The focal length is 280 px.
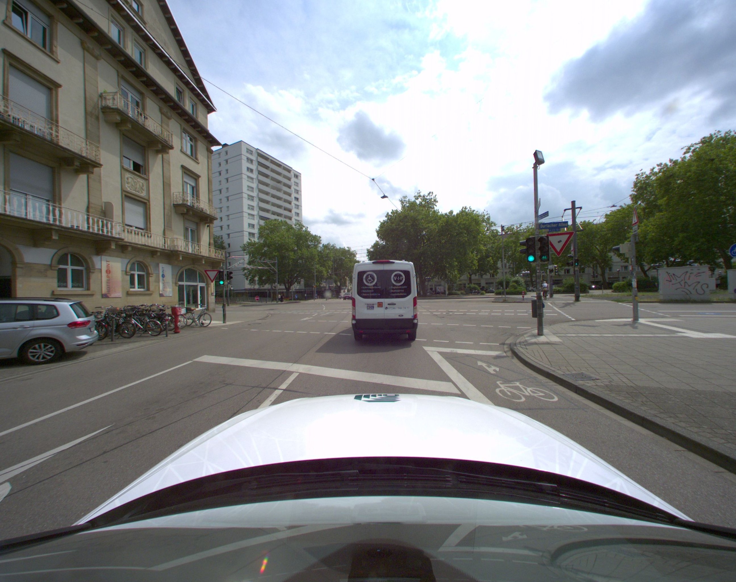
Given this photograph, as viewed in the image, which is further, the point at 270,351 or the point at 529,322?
the point at 529,322

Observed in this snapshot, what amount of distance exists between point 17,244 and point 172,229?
30.0ft

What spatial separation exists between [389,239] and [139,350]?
5161 centimetres

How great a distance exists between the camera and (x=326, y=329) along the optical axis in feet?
37.8

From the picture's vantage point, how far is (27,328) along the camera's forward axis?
6882 millimetres

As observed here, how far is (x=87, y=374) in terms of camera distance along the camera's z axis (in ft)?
20.1

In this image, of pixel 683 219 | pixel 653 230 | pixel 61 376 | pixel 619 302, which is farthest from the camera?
pixel 653 230

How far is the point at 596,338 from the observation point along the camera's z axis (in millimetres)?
7673

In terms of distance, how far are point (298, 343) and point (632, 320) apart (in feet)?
42.6

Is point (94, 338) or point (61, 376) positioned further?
point (94, 338)

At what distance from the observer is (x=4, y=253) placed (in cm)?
1116

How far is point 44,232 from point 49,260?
4.19 ft

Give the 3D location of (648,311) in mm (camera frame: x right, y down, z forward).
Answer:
(13624, 1096, 13648)

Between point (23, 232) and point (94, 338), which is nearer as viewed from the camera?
point (94, 338)

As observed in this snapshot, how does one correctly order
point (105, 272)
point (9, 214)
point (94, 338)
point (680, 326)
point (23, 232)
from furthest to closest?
point (105, 272) → point (23, 232) → point (9, 214) → point (680, 326) → point (94, 338)

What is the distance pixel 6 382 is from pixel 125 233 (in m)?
12.8

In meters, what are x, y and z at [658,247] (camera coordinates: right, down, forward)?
(40.35, -5.79, 39.02)

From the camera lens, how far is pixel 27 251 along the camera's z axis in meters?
11.6

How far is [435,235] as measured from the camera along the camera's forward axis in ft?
184

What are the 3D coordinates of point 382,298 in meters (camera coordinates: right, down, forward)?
(0.28, 0.26, 7.82)

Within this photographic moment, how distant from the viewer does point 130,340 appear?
1016 centimetres

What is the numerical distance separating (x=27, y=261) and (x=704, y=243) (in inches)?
2389

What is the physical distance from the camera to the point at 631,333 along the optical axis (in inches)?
322
